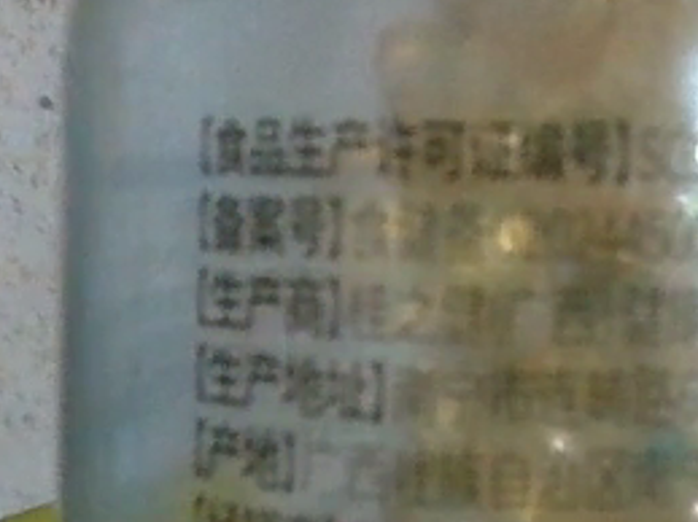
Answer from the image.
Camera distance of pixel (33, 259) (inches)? It's 9.7 inches away.
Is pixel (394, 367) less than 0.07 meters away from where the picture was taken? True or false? true
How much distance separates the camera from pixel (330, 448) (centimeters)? Its depth is about 5.0 centimeters.
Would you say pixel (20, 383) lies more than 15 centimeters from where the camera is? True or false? true
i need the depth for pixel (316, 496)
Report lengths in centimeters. Depth: 5.0 centimeters.
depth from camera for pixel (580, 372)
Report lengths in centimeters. Pixel (580, 372) sits about 4.7 centimeters away.
